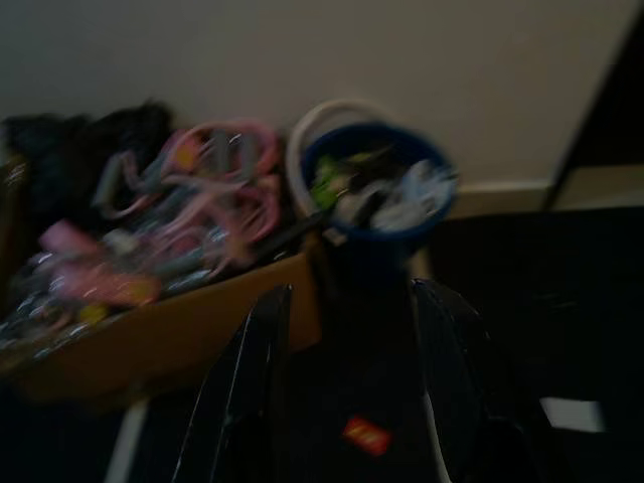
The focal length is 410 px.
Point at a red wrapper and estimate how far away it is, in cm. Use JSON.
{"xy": [364, 435], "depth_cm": 77.3}
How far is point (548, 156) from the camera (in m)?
0.951
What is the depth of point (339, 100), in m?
0.825
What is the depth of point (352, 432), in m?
0.779
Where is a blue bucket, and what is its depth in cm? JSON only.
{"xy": [377, 201], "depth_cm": 77.8}
